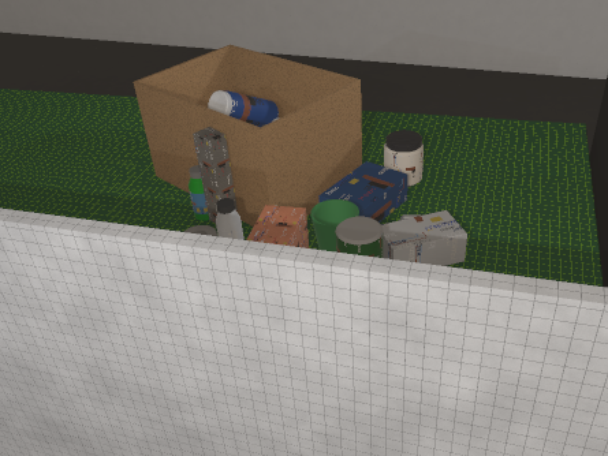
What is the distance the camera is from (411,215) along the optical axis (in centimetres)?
114.5

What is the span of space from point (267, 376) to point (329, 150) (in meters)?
0.625

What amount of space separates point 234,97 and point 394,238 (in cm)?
42.6

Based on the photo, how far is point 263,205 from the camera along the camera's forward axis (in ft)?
3.689

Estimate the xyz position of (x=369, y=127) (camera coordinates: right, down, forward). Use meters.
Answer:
(0.158, -0.243, 1.496)

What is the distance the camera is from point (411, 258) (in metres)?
1.015

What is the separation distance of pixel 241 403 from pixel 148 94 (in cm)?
75.8

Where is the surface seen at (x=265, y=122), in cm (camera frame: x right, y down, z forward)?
(-7.9, -21.7, 126.9)

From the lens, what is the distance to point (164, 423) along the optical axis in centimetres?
75.5

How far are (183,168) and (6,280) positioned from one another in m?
0.620

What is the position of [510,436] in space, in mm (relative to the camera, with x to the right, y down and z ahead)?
(195, 197, 580)

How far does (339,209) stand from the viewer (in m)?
1.083

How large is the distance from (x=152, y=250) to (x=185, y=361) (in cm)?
15.1

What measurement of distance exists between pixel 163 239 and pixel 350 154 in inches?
27.97

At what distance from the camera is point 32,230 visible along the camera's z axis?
61.9 cm

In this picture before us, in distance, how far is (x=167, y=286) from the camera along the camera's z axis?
0.606 m

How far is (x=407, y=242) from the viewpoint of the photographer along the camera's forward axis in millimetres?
1009

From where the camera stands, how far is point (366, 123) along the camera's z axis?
4.974 feet
